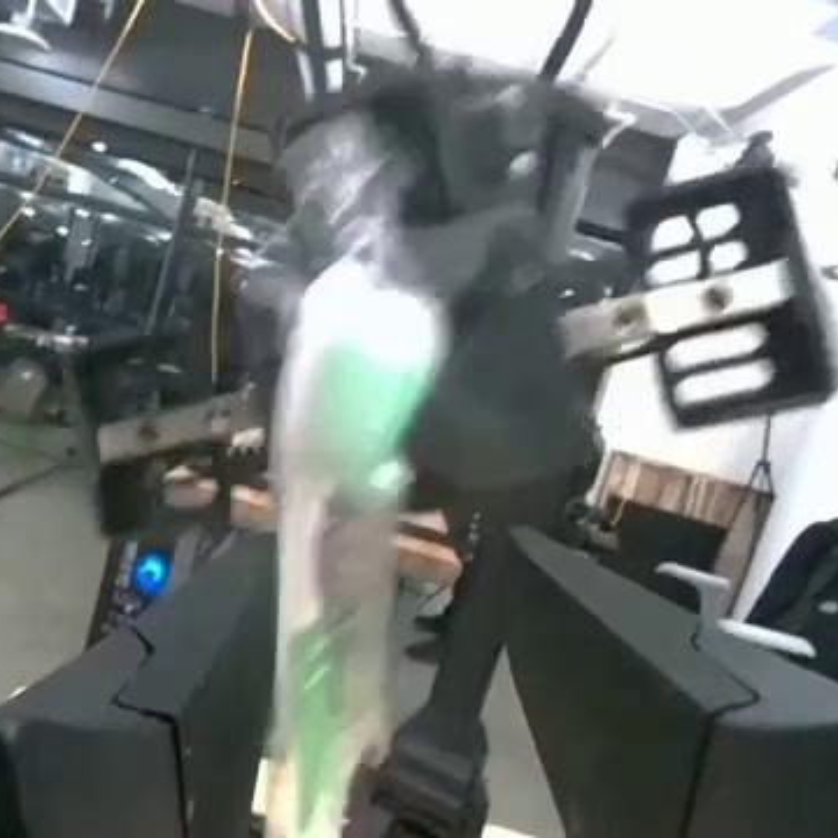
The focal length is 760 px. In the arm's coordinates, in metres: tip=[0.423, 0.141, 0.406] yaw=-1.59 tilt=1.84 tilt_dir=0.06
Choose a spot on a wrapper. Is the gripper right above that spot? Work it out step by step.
Wrapper: at (336, 469)
Where the gripper would land: (397, 559)
Gap right in the picture ≈ -0.012 m
Gap up in the picture ≈ -0.005 m (measured in the arm's xy plane; from this camera angle, the point appears above the landing spot)
Picture right, in the arm's axes = (cos(yaw), sin(yaw)) = (cos(-1.59), sin(-1.59)) = (-0.019, -1.000)
Picture up, in the arm's axes = (-sin(yaw), cos(yaw)) = (1.000, -0.019)
Move = gap right × picture right + gap up × picture up = -0.012 × (-0.019, -1.000) + (-0.005) × (1.000, -0.019) = (-0.005, 0.012) m
Target = tip + move = (0.423, 0.141) + (-0.005, 0.012) = (0.418, 0.153) m
Length of the move = √((-0.005)² + 0.012²) = 0.013 m
Lined up (within 0.02 m)? 0.013 < 0.02, so yes
